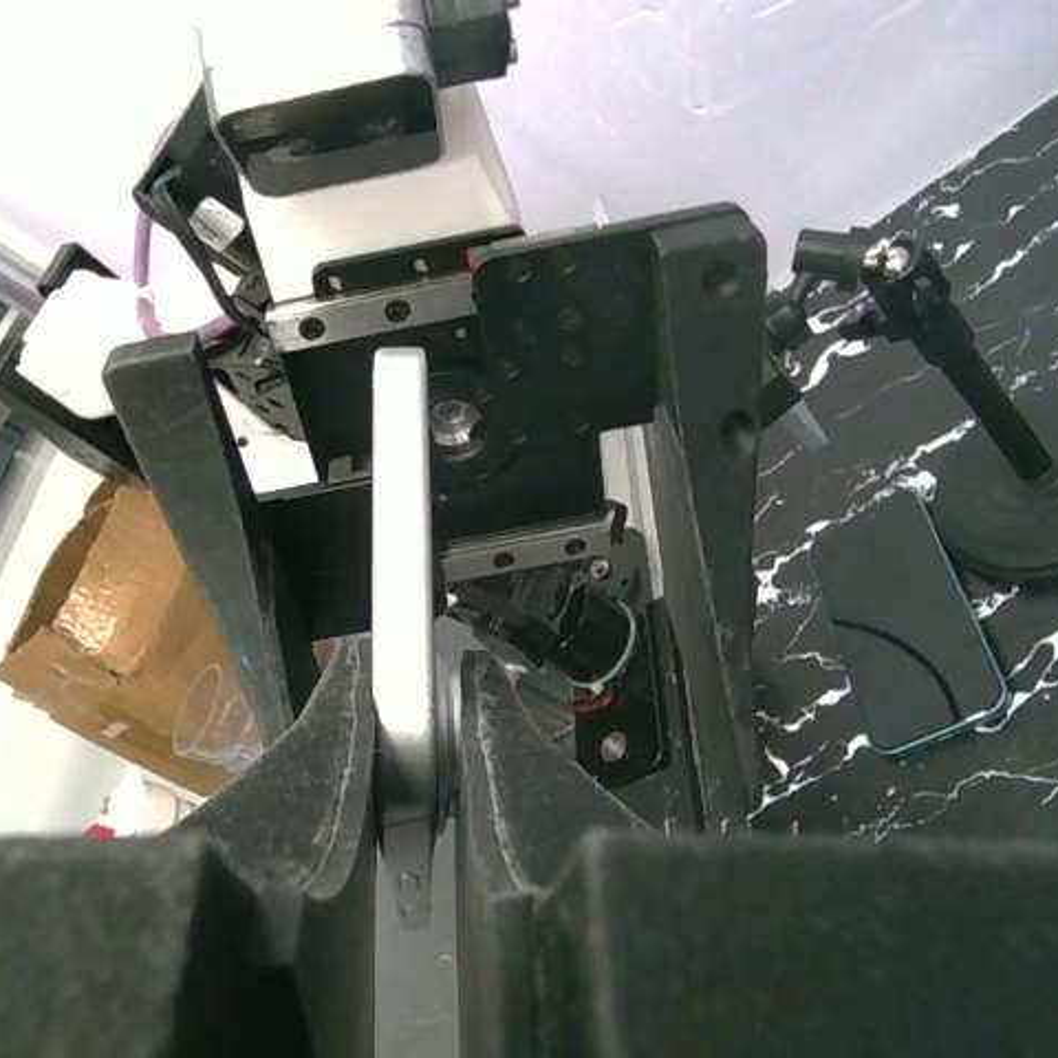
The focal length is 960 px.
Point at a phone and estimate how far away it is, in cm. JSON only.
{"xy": [924, 671], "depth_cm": 48.3}
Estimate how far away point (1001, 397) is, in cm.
43.6
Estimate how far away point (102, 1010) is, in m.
0.030
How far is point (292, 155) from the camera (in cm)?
19.2
